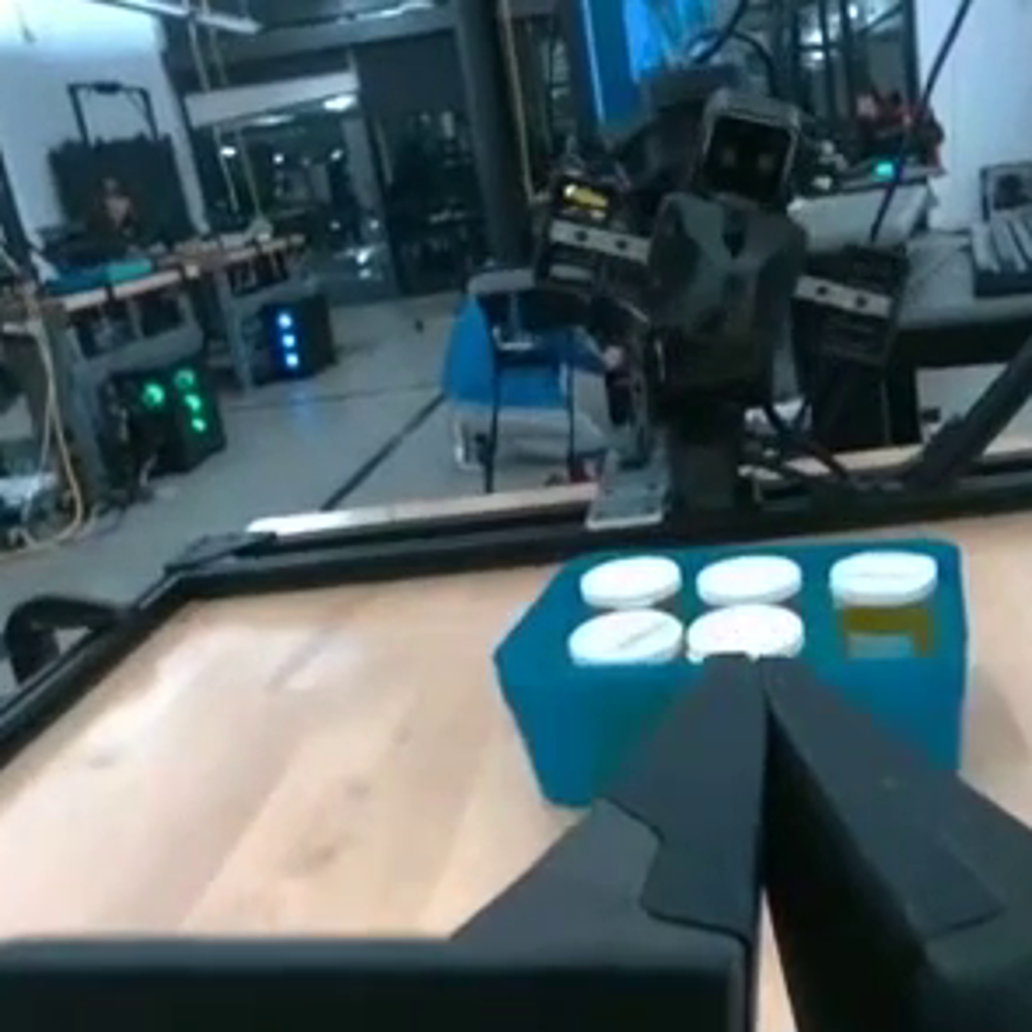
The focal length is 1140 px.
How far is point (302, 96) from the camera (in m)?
5.170
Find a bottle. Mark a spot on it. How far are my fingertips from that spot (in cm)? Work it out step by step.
Where the fingertips would meet: pixel (762, 711), depth ≈ 11.0 cm
Bottle: pixel (883, 578), depth ≈ 47.1 cm
Ahead = object depth − fingertip depth = 47.1 − 11.0 = 36.1 cm
Right of the fingertips ≈ 8.4 cm
Down from the fingertips ≈ 0.8 cm
Straight-line distance = √(ahead² + right² + down²) = √(36.1² + 8.4² + 0.8²) = 37.1 cm
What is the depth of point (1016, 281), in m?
1.095
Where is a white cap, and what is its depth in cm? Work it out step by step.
Position in the image: (760, 624)
Edge pixels: (686, 634), (802, 629)
Apparent size = √((802 − 686)² + (634 − 629)²) = 116 px
Actual size ≈ 4.4 cm
Depth = focal length × actual size / apparent size = 1140 × 4.4 / 116 = 43.2 cm
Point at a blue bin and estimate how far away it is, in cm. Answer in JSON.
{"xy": [589, 711], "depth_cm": 43.5}
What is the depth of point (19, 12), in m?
4.883
